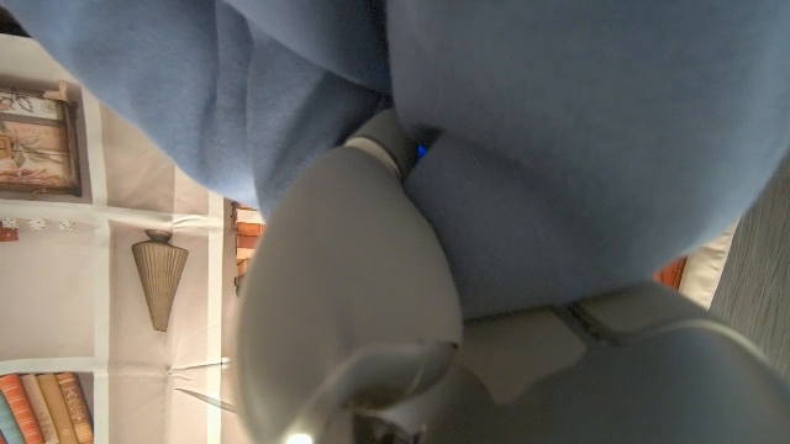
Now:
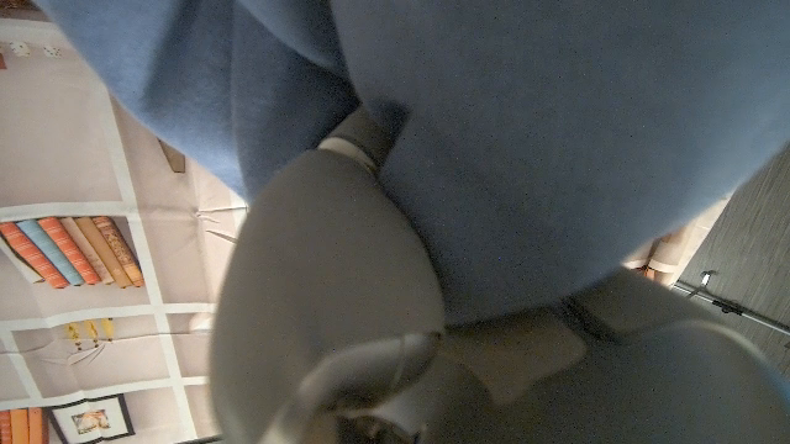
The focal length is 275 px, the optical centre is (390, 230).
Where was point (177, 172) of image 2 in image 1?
[157, 329]
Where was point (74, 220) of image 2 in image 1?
[36, 376]
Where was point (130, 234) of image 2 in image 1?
[92, 392]
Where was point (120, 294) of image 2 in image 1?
out of view
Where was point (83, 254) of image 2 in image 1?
[33, 413]
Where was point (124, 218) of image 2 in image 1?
[90, 375]
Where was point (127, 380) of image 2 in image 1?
out of view
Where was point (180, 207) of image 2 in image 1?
[153, 363]
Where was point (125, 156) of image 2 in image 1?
[109, 313]
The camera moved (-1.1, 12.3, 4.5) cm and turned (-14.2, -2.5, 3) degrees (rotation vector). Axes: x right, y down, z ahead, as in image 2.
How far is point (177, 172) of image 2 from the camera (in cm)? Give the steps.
Match in image 1: (157, 329)
Lens distortion: small, but non-square pixels can throw off triangulation
Depth by eye ≈ 39.6 cm
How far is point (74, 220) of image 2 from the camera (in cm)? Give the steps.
Match in image 1: (36, 376)
Lens distortion: small, but non-square pixels can throw off triangulation
Depth by eye ≈ 39.8 cm
